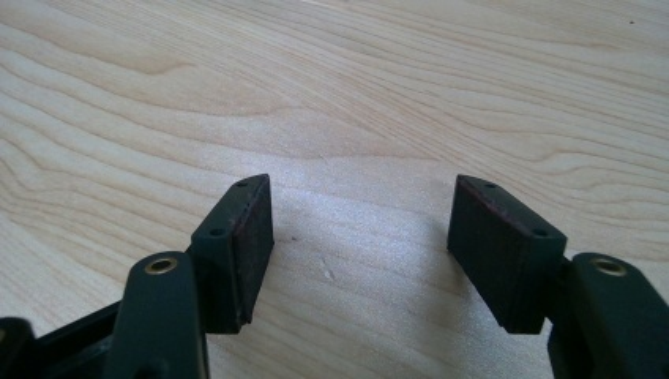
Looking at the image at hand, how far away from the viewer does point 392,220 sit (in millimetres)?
114

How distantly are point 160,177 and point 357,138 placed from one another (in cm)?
7.3

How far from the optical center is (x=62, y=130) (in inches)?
5.16

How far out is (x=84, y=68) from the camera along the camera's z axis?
0.147 m

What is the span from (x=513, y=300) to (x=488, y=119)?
8.6 centimetres

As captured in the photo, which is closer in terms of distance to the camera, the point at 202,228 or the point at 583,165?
the point at 202,228

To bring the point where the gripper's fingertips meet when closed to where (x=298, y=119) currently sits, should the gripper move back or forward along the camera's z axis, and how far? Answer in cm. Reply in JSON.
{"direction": "forward", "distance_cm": 2.2}

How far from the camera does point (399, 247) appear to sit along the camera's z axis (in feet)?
0.359

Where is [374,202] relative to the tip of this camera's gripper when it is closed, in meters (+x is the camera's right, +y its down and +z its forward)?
(0.005, -0.002, 0.005)

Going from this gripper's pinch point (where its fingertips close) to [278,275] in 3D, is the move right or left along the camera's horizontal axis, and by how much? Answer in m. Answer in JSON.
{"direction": "left", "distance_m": 0.026}

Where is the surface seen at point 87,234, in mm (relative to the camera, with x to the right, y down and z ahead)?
(-80, 15, 111)

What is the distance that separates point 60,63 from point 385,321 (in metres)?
0.170

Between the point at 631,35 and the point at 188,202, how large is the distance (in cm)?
20.7

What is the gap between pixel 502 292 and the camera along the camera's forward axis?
73mm

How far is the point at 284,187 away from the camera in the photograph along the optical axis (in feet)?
0.393

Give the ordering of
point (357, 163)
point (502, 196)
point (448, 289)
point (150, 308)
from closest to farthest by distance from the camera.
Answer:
point (150, 308), point (502, 196), point (448, 289), point (357, 163)

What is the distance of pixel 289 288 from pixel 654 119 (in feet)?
0.508

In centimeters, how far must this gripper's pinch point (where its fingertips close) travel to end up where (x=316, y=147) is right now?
3.1

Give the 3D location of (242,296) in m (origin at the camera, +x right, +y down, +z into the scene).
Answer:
(-0.019, 0.022, 0.070)

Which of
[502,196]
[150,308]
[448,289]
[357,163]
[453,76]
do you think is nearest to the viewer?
[150,308]

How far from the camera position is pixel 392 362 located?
93 millimetres

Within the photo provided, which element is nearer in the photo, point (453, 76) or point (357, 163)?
point (357, 163)

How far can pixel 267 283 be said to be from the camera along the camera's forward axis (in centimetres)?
10.4

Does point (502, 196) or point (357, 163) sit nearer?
point (502, 196)

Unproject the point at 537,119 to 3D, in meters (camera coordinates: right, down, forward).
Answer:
(0.080, -0.028, 0.135)

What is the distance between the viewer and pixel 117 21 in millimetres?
162
